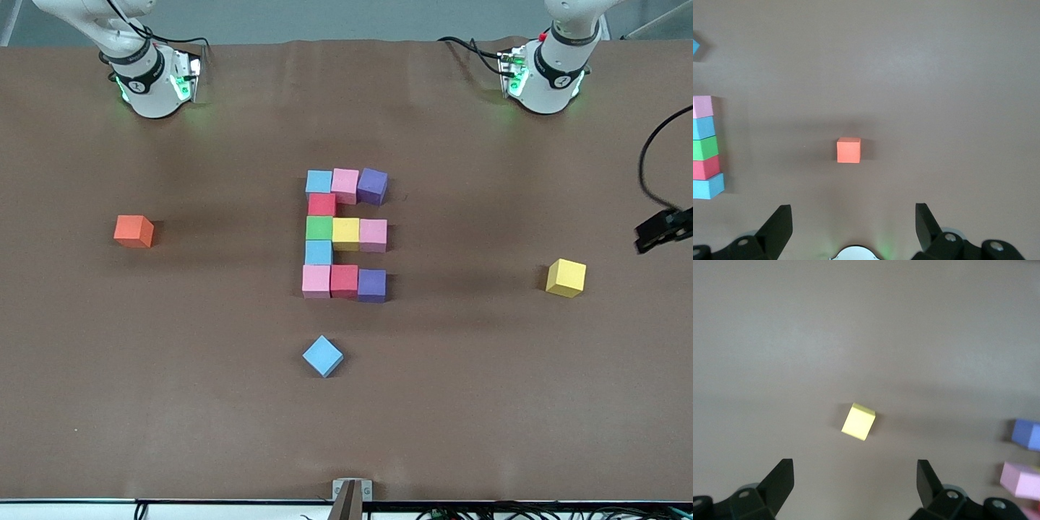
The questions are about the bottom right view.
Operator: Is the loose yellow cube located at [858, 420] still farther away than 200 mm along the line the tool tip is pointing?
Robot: yep
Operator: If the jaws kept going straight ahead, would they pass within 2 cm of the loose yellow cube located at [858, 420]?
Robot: nope
